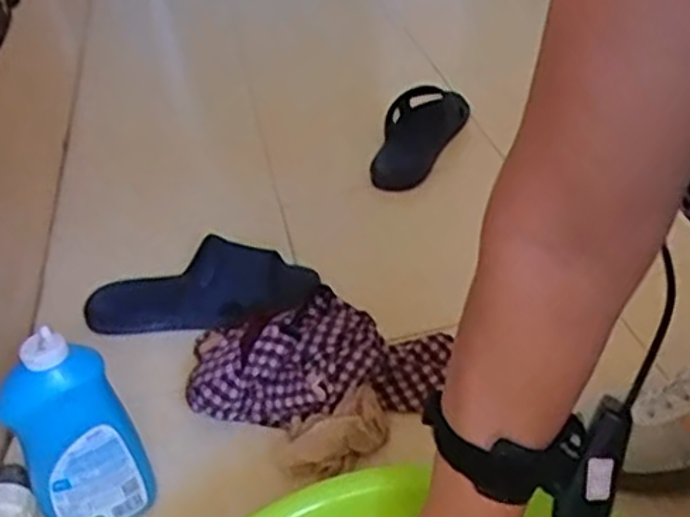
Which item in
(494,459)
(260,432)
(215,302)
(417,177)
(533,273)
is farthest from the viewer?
(417,177)

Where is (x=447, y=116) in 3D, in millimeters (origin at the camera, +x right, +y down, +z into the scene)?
(141, -195, 1142)

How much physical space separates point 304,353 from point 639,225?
1.409 ft

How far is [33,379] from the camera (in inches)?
23.80

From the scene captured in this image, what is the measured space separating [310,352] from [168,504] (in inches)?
6.89

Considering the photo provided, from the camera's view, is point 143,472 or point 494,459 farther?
point 143,472

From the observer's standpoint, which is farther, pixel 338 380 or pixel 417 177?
pixel 417 177

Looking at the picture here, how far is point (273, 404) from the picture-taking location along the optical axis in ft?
2.435

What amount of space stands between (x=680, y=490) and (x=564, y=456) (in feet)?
0.854

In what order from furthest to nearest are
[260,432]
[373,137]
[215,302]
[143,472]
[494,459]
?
1. [373,137]
2. [215,302]
3. [260,432]
4. [143,472]
5. [494,459]

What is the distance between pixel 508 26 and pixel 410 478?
78.27 inches

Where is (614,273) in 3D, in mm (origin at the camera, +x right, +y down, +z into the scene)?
(122, 7, 375)

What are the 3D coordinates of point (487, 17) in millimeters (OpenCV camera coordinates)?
(398, -675, 2322)

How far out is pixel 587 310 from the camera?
38.2 centimetres

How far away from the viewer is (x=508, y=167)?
1.244 ft

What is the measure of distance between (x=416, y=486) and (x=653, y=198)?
282 millimetres

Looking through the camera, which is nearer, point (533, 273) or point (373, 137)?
point (533, 273)

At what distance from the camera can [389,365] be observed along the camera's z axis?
0.768m

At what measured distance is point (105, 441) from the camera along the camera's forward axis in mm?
649

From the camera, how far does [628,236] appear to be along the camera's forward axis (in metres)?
0.364

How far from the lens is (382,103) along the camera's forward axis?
2.494 m

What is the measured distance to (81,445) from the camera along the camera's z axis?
0.637m

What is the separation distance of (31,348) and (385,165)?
23.09 inches
